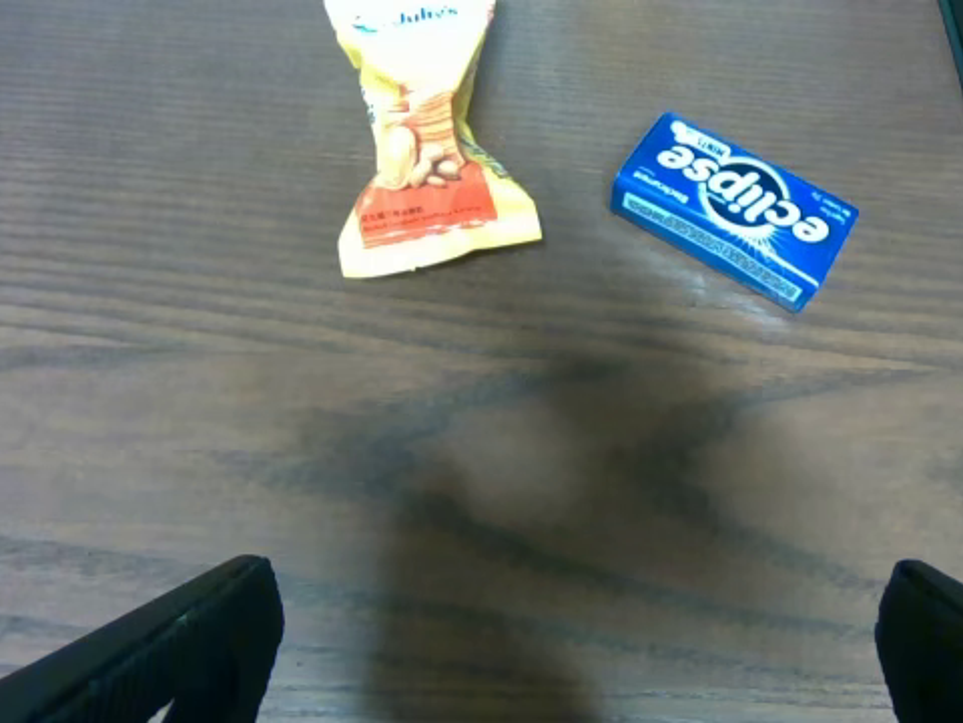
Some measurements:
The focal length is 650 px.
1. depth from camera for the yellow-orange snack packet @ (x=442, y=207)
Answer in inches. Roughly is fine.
8 inches
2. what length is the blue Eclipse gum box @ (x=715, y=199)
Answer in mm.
75 millimetres
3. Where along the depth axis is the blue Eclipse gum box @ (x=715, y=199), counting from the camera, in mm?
215 millimetres
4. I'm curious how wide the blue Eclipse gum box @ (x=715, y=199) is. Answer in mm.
38 millimetres
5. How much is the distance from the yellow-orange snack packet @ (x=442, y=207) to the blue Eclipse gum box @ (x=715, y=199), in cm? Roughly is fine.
9 centimetres
